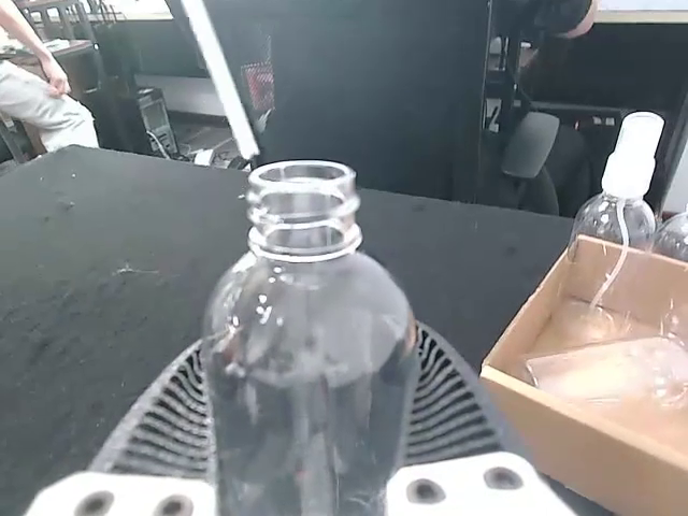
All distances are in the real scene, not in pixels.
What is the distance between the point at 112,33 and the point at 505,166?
2.34m

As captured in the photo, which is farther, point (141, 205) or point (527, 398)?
point (141, 205)

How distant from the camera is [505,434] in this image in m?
0.11

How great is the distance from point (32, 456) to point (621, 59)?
143.3 cm

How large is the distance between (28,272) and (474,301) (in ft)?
1.31

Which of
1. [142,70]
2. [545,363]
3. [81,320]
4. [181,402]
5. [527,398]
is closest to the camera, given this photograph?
[181,402]

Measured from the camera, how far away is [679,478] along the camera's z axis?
0.20m

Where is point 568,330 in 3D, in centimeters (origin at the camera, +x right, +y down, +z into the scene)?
(15.3, 5.2, 32.6)

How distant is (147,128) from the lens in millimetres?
2702

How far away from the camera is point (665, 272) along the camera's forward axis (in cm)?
28.5

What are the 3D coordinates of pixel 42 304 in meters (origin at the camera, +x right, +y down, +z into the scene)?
(-0.248, 0.045, 0.412)

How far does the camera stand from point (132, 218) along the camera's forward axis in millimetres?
525

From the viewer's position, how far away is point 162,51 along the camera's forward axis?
2776 millimetres

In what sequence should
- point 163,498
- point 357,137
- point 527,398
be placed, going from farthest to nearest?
point 357,137 > point 527,398 > point 163,498

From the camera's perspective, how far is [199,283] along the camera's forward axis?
415mm

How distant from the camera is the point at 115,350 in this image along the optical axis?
1.168 ft

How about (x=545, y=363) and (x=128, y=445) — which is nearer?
(x=128, y=445)

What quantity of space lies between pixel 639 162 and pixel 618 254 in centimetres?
5.7

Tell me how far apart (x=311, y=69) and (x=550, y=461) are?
658 millimetres

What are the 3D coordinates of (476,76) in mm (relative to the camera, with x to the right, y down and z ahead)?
(189, -238, 667)

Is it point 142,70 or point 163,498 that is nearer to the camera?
point 163,498

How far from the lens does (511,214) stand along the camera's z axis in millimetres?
456

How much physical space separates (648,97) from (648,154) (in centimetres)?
128.3
